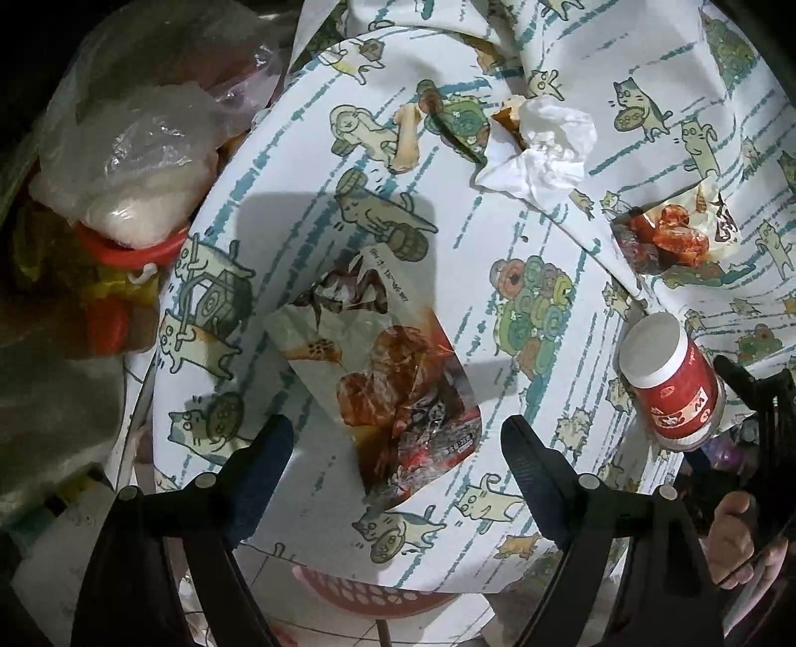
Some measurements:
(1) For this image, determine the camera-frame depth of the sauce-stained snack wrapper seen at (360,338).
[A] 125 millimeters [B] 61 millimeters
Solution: [A] 125 millimeters
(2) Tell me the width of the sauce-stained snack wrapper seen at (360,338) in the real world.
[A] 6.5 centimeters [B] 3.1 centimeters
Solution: [A] 6.5 centimeters
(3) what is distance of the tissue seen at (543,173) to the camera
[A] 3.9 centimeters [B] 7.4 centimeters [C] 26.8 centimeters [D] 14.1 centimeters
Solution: [D] 14.1 centimeters
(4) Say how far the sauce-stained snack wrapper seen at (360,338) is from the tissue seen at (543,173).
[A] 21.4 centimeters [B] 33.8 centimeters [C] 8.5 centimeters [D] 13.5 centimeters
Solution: [D] 13.5 centimeters
